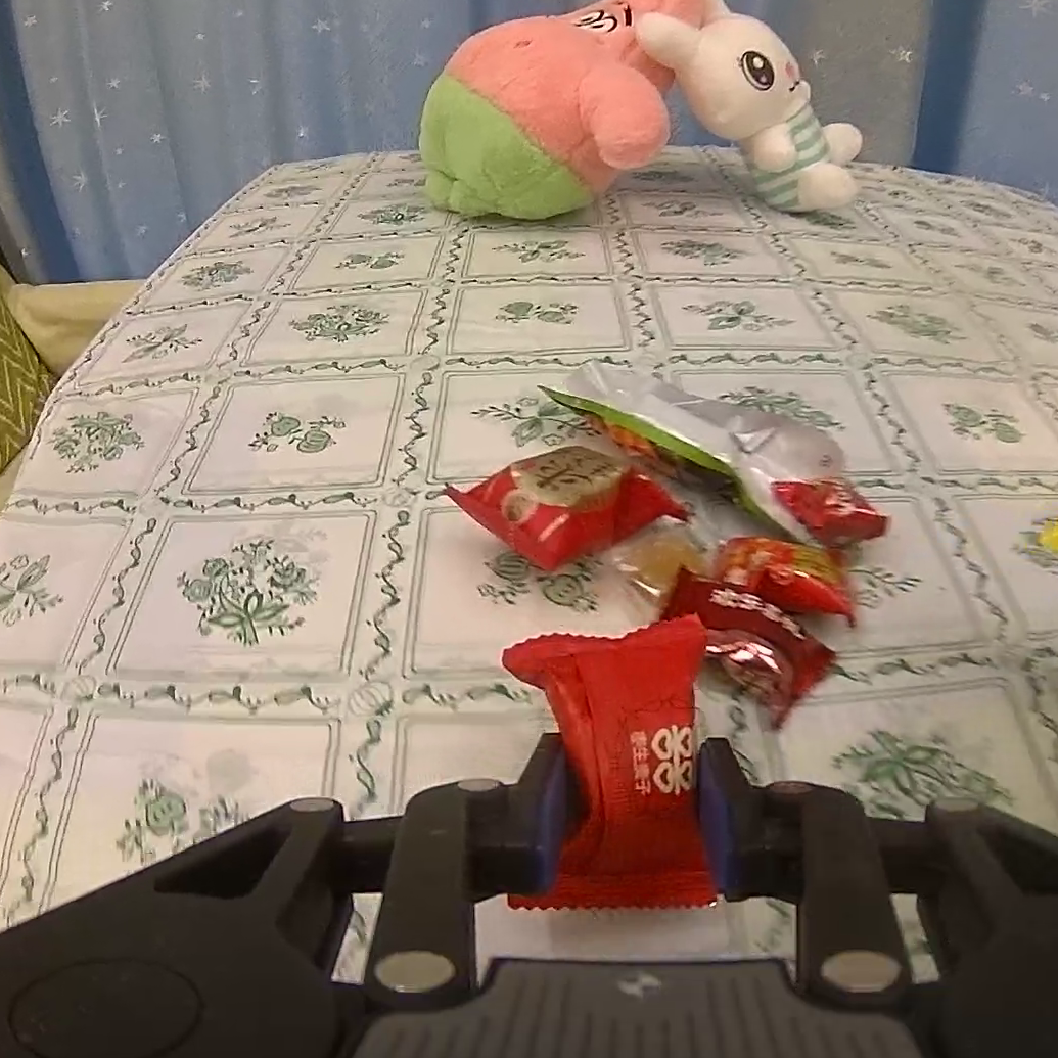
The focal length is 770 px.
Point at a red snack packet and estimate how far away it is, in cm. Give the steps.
Pixel: (629, 728)
Edge pixels: (603, 637), (613, 909)
Apparent span = √((613 − 603)² + (909 − 637)²) = 272 px
Real span ≈ 5.4 cm
Distance from the camera = focal length × real span ÷ apparent span = 770 × 5.4 ÷ 272 = 15.3 cm
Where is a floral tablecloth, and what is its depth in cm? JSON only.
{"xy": [249, 431], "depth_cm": 28.7}
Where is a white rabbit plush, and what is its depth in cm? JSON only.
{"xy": [772, 94], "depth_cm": 43.2}
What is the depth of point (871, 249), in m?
0.461
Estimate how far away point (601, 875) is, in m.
0.140
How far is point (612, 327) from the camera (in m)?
0.353
